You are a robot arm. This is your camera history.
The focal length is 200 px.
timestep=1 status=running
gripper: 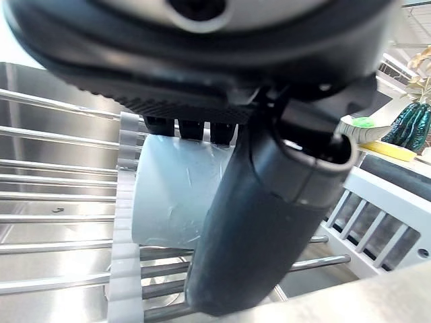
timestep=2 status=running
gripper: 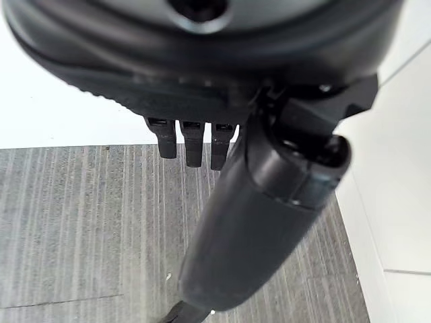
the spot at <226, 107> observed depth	6.2 centimetres.
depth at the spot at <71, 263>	53.6 centimetres.
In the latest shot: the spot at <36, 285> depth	51.3 centimetres.
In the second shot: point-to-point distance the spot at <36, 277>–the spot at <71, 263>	8.6 centimetres.
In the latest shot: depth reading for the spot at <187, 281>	9.4 centimetres.
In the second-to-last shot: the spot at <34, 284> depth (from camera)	8.6 centimetres.
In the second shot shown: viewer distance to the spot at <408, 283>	44.0 centimetres.
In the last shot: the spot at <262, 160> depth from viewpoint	5.4 centimetres.
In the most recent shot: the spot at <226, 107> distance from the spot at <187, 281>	7.9 centimetres.
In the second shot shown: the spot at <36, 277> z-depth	52.0 centimetres.
